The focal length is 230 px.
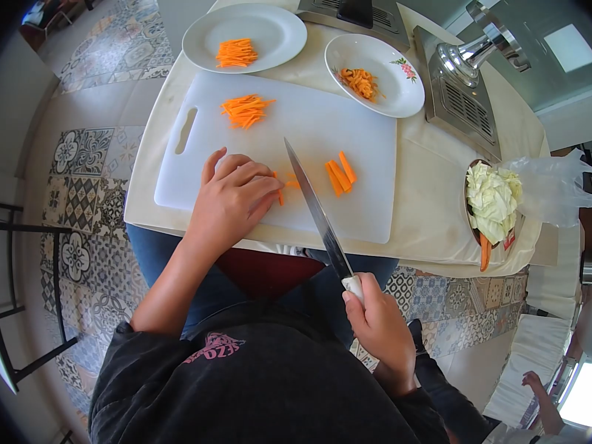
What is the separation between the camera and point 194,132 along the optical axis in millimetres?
285

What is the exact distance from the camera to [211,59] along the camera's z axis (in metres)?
0.289

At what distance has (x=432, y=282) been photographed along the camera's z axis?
1.172m

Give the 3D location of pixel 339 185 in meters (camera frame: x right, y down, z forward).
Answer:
(0.061, -0.051, 0.315)

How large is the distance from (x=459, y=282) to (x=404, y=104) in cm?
142.1

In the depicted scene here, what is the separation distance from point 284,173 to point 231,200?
0.100m

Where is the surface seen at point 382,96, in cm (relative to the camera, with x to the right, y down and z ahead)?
(15.6, -23.2, 35.0)

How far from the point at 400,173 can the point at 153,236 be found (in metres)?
0.428

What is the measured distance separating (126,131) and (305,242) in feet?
4.132

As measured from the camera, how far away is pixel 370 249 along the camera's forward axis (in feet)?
1.134

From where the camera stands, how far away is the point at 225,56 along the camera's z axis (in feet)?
0.944

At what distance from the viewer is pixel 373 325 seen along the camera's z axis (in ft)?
0.750

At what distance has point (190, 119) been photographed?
0.287 meters

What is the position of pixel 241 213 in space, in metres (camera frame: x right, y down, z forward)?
(-0.058, -0.009, 0.238)

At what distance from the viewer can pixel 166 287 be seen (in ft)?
0.801

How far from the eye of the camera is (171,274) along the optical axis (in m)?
0.246

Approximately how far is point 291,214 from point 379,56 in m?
0.383
